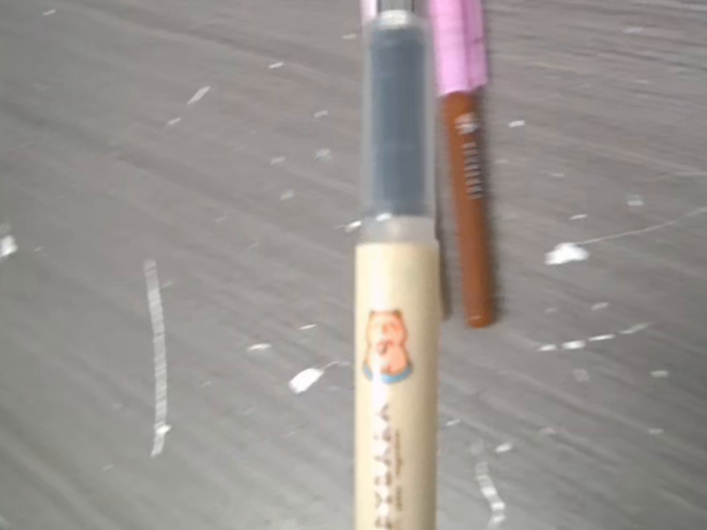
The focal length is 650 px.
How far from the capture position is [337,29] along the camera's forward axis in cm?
27.7

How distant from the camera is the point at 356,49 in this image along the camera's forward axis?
27.0 centimetres

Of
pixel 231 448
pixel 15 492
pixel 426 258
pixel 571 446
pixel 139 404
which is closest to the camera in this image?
pixel 426 258

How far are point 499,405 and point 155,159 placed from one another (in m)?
0.193

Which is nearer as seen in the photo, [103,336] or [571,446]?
[571,446]

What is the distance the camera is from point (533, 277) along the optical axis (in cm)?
21.7

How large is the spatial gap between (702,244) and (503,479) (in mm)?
94

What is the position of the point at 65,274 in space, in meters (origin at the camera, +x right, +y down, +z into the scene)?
(-0.137, 0.003, 0.321)

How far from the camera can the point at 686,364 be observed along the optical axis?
191mm

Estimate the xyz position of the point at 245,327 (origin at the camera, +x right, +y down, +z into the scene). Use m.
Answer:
(-0.043, 0.023, 0.267)

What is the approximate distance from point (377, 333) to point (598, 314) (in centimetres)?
13.9

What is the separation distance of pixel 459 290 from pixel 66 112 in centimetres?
23.6

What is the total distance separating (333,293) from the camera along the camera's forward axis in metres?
0.251

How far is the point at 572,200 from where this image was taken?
0.217m

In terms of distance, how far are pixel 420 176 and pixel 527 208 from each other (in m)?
0.145

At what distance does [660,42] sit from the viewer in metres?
0.213

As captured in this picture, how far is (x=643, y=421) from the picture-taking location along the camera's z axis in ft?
0.637

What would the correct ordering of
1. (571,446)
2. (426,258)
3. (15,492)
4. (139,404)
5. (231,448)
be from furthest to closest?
(15,492) → (139,404) → (231,448) → (571,446) → (426,258)

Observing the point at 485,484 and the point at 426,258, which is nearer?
the point at 426,258

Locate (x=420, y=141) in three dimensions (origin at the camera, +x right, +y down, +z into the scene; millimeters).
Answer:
(9, -16, 88)

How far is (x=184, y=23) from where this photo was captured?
320 mm

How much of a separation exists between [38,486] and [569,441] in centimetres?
23.1

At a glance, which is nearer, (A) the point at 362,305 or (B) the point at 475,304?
(A) the point at 362,305
